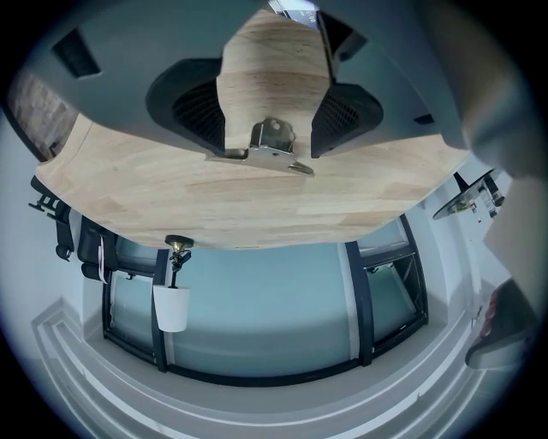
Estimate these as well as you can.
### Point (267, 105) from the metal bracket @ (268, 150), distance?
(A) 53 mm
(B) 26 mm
(A)

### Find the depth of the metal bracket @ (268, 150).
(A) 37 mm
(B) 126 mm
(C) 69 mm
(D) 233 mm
(B)

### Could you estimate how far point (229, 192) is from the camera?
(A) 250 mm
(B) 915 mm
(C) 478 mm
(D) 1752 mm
(A)

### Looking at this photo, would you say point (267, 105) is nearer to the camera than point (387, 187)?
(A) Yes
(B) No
(A)

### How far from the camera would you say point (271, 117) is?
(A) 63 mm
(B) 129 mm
(B)

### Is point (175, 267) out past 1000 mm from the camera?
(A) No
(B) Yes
(A)

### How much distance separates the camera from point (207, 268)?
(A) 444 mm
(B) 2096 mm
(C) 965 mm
(C)

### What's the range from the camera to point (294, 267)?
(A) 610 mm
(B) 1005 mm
(B)

